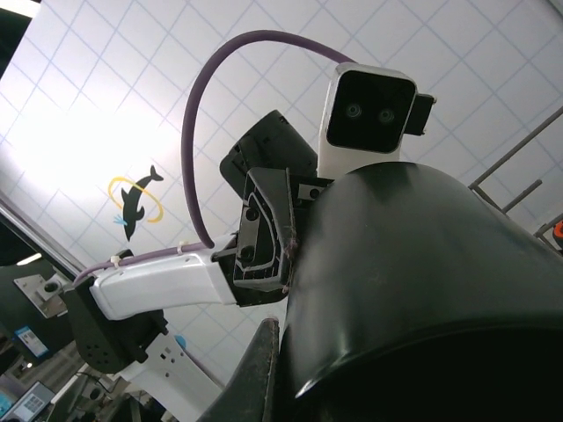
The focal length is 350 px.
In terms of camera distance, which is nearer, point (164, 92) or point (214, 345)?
point (164, 92)

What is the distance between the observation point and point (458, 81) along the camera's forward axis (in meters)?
0.597

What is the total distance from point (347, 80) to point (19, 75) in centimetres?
82.3

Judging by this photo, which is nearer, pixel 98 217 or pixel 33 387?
pixel 98 217

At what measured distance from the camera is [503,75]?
583 mm

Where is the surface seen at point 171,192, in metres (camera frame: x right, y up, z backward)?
(-0.244, 0.040, -0.738)

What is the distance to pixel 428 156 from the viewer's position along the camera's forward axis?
2.095ft

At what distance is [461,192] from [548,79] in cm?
65.5

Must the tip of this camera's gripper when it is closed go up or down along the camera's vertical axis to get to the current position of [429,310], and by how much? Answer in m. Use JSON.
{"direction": "up", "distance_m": 0.018}

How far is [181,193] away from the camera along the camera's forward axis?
73.6 cm

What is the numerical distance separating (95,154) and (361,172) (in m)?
0.758

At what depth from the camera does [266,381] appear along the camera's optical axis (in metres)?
0.063

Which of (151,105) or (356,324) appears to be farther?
(151,105)

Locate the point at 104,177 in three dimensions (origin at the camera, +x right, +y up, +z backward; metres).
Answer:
(-0.397, 0.075, -0.752)

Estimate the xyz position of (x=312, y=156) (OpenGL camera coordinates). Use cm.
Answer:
(2.2, 4.4, -27.7)

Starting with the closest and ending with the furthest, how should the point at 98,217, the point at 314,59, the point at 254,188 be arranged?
the point at 254,188 → the point at 314,59 → the point at 98,217

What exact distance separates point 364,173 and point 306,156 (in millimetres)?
150

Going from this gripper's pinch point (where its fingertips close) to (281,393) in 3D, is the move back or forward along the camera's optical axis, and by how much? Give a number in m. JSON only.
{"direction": "back", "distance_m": 0.029}

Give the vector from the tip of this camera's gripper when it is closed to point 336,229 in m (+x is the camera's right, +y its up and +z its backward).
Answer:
(0.012, 0.030, -0.002)

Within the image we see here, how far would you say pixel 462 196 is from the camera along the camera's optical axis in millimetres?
96

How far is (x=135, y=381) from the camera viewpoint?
42.2 centimetres

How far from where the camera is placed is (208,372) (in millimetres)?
857

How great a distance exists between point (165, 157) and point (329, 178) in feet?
1.923

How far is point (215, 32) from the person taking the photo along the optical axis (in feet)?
2.079

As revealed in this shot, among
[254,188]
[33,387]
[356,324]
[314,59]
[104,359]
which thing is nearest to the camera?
[356,324]

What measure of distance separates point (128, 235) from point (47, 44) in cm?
42.1

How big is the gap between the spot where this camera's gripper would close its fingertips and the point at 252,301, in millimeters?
226
